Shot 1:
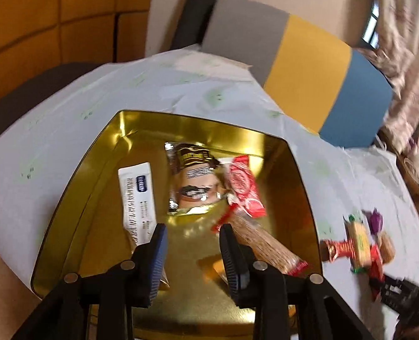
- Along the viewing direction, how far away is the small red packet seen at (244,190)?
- 24.5 centimetres from the camera.
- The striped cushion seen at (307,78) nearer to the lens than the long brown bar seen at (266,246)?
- No.
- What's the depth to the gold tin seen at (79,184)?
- Roughly 18.0 centimetres from the viewpoint.
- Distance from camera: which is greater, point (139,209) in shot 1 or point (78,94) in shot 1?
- My answer is point (78,94) in shot 1.
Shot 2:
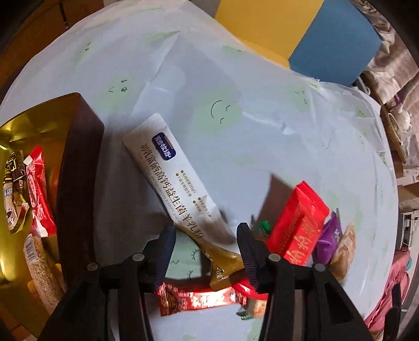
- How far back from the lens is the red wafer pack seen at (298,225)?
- Maybe 12.3 centimetres.
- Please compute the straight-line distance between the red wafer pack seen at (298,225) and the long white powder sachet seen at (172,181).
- Roughly 11.8 centimetres.
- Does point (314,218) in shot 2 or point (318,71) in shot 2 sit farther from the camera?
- My answer is point (318,71) in shot 2.
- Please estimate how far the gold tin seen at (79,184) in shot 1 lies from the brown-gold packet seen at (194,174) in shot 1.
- ~13.7 centimetres
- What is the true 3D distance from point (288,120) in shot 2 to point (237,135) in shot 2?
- Somewhere around 8.5 centimetres.
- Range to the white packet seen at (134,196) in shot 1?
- Close to 21.5 centimetres.
